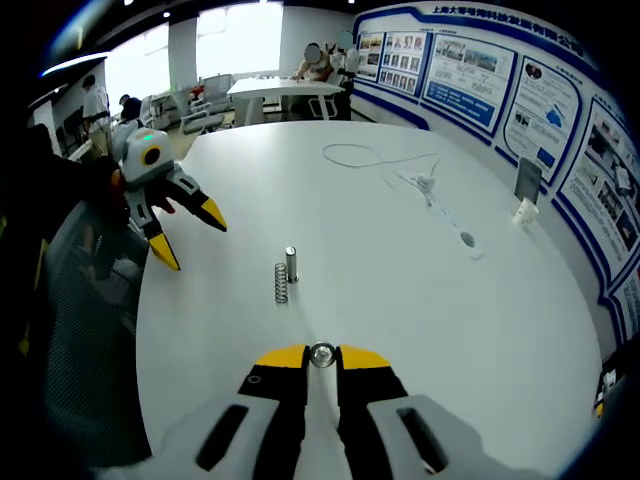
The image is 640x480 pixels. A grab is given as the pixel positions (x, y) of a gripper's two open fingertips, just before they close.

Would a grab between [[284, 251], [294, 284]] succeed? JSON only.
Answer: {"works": true}

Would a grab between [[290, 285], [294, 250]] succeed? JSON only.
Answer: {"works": true}

